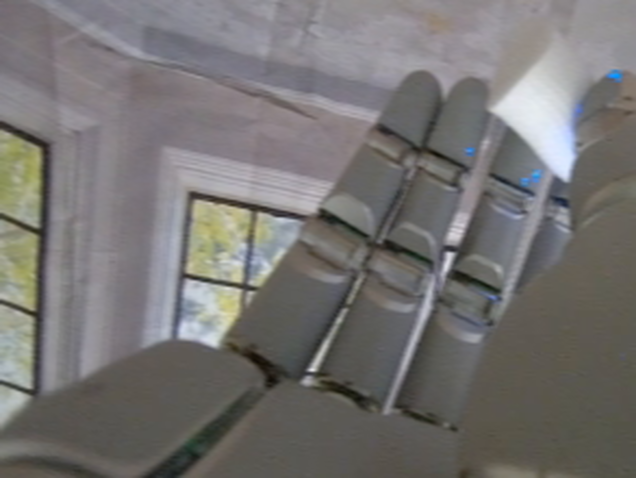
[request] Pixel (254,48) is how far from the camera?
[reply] 0.467 metres.
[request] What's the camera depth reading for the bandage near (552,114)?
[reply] 0.118 metres.
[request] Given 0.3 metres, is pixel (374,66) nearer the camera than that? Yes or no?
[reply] No.
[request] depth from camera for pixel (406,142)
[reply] 0.128 metres.
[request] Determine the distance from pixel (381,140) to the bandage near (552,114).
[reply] 0.045 metres.
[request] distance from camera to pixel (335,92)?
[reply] 0.457 metres.
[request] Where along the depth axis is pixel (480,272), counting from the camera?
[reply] 0.121 metres.
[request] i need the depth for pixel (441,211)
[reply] 0.124 metres.
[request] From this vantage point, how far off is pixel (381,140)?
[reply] 0.128 metres.
